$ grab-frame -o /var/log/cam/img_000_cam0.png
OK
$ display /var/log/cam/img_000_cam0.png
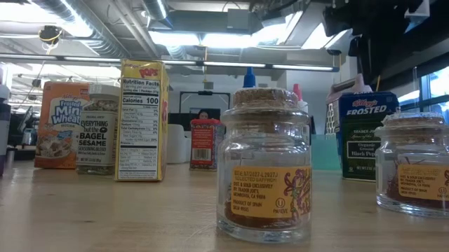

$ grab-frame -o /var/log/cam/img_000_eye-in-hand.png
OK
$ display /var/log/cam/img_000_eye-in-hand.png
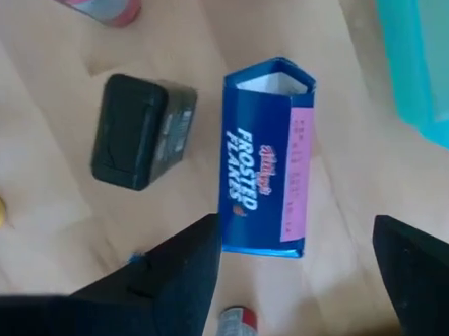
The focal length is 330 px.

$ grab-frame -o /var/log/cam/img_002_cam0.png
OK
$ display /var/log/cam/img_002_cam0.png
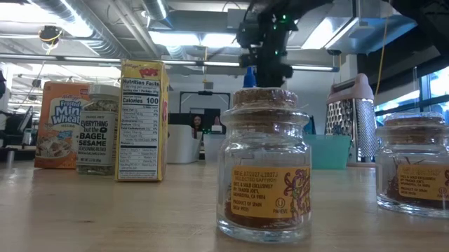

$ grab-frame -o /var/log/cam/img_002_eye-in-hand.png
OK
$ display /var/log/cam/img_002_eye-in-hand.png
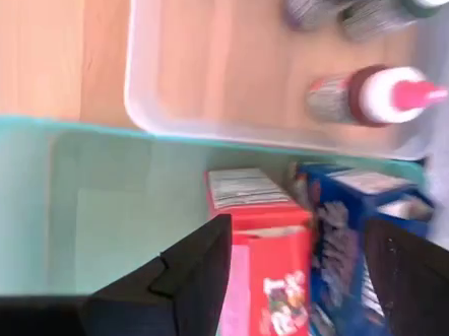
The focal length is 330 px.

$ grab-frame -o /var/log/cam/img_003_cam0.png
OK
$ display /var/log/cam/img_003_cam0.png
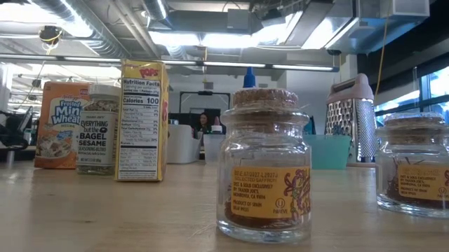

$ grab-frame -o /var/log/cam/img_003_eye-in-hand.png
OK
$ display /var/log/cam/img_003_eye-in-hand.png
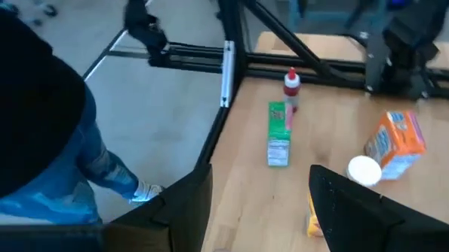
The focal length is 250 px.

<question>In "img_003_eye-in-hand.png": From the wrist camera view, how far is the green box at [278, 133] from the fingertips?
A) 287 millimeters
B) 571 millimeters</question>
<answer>A) 287 millimeters</answer>
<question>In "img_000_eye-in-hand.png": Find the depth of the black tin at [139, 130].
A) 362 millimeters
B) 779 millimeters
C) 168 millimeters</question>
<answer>C) 168 millimeters</answer>
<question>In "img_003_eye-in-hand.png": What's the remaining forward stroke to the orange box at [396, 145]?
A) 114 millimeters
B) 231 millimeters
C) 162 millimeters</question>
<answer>B) 231 millimeters</answer>
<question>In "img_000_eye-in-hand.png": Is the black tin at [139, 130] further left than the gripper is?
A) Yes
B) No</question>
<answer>A) Yes</answer>
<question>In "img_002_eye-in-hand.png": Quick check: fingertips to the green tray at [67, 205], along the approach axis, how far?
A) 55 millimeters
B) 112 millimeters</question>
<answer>B) 112 millimeters</answer>
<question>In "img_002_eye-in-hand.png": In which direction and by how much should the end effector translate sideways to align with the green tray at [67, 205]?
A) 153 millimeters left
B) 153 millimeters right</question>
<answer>A) 153 millimeters left</answer>
